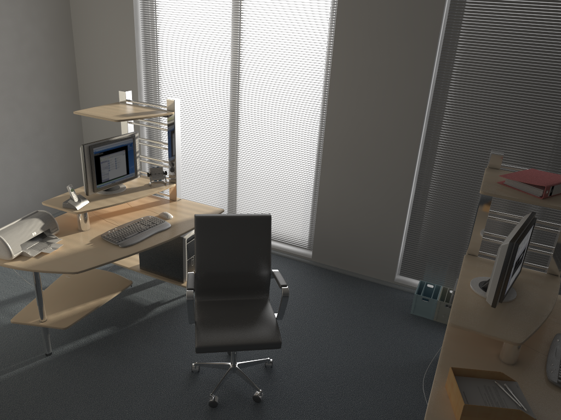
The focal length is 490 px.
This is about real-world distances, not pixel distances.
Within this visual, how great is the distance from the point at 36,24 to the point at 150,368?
11.2ft

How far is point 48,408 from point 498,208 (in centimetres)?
345

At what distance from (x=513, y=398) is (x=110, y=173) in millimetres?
2924

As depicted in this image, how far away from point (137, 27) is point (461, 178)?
3285 millimetres

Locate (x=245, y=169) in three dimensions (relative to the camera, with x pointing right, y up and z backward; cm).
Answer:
(-34, 39, -473)

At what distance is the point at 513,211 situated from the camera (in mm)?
3805

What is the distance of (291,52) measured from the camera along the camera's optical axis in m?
4.12

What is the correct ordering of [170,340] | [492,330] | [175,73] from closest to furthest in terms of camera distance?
1. [492,330]
2. [170,340]
3. [175,73]

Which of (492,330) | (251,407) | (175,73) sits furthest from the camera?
(175,73)

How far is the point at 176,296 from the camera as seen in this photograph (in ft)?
13.2

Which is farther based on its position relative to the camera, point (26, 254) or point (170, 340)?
point (170, 340)

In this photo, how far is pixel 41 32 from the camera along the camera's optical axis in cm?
463

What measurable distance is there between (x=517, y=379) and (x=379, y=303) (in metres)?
1.84

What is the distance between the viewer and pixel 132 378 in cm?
315

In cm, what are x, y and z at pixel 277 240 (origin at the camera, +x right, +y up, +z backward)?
(-3, -31, -484)

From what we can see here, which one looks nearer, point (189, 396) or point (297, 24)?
point (189, 396)

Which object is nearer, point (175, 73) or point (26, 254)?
point (26, 254)

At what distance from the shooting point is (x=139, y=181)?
155 inches

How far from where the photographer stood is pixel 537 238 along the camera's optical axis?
3798 millimetres

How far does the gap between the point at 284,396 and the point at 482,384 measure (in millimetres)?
1345

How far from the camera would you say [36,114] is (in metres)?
4.79

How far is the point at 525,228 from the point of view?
2523 mm

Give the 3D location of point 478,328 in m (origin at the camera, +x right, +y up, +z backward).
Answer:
(0.97, -0.59, -2.39)
